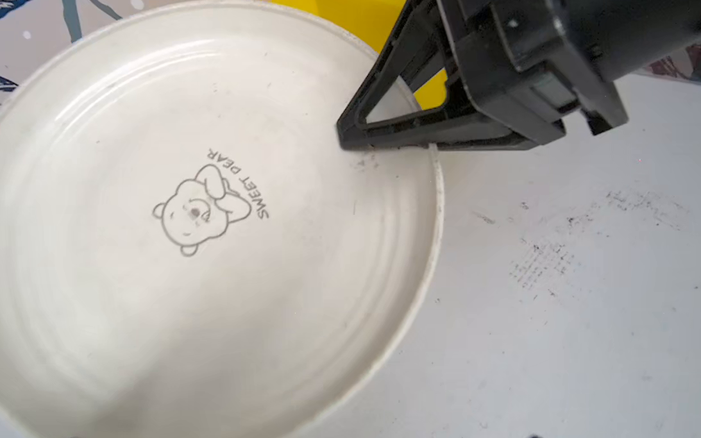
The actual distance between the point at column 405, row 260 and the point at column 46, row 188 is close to 16.0 centimetres.
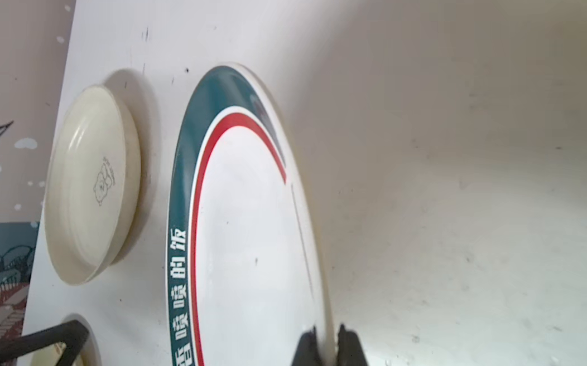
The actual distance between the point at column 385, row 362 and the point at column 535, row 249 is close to 9.8 centimetres.
